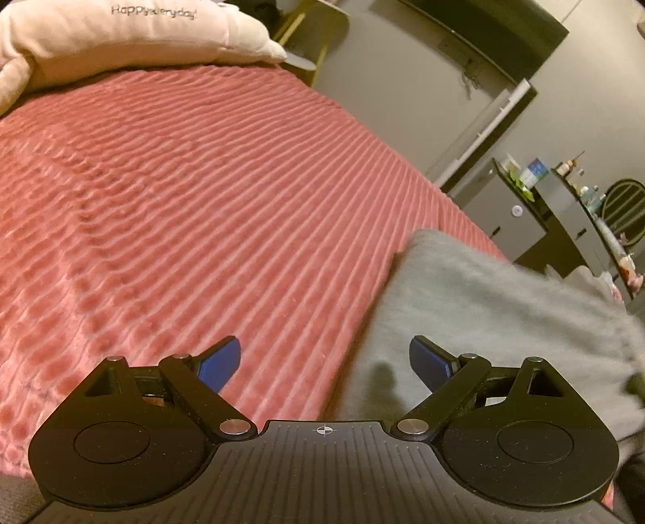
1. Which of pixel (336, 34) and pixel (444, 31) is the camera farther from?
pixel (336, 34)
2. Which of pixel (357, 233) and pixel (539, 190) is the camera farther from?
pixel (539, 190)
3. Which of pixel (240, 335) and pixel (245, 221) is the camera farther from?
pixel (245, 221)
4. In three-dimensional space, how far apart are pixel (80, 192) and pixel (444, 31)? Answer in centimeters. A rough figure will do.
193 cm
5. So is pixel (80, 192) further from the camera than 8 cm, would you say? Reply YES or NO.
YES
